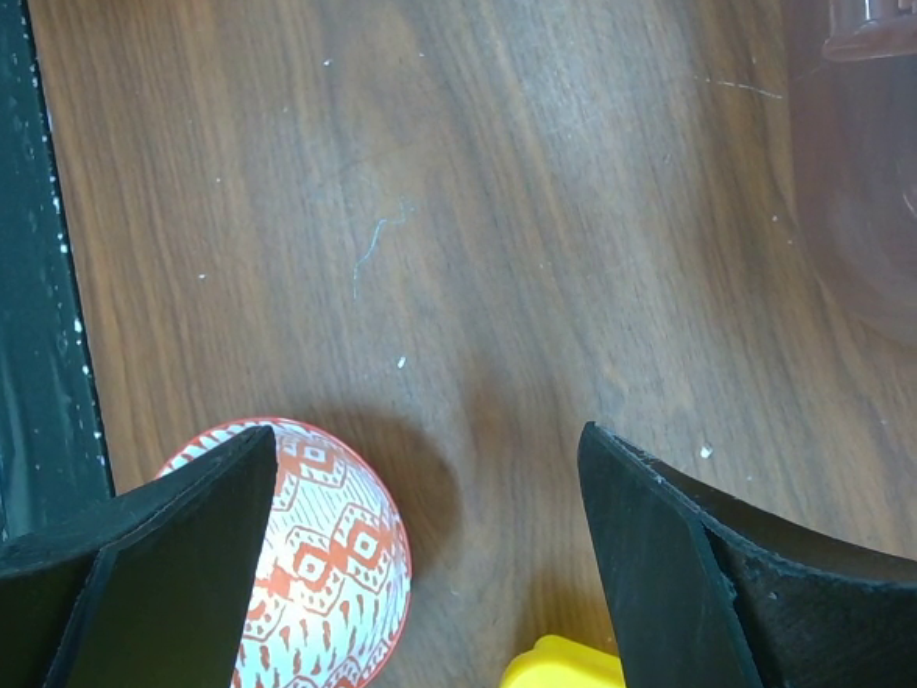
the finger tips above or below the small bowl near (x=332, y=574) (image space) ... Above.
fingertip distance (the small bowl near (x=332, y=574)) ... 16cm.
